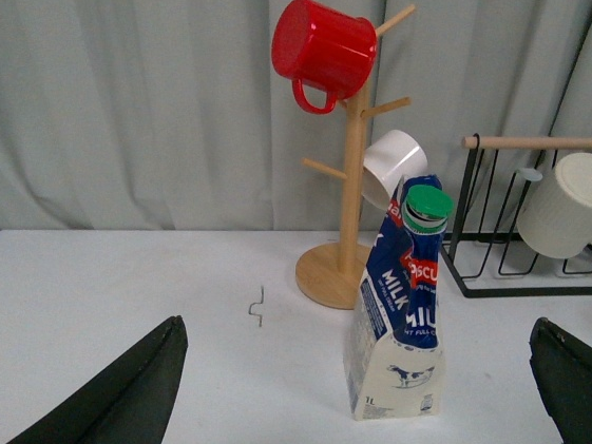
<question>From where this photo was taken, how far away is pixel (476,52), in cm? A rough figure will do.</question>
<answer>Close to 48 cm.</answer>
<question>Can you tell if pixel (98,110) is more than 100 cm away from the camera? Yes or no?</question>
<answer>No</answer>
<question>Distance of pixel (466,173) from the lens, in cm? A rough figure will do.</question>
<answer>Estimated at 49 cm.</answer>
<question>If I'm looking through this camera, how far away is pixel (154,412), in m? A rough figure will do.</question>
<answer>Estimated at 0.08 m.</answer>
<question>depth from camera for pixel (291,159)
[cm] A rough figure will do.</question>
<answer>The camera is 54 cm from pixel (291,159).</answer>
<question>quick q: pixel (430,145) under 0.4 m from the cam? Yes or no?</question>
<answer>No</answer>
